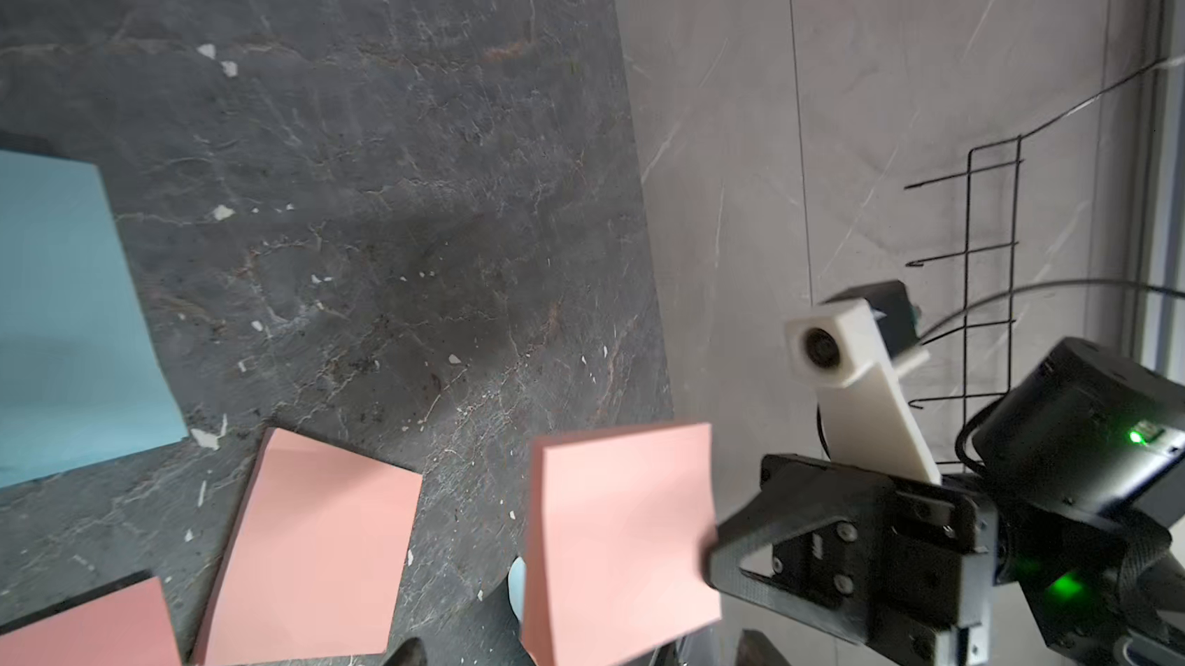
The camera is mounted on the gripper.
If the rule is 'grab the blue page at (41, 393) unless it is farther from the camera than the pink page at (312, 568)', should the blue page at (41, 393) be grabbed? yes
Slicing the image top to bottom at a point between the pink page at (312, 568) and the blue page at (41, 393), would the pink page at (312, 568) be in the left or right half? right
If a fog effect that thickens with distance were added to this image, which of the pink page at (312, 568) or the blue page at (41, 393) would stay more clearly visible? the blue page
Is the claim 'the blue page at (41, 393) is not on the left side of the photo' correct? no
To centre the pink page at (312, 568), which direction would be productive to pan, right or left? left
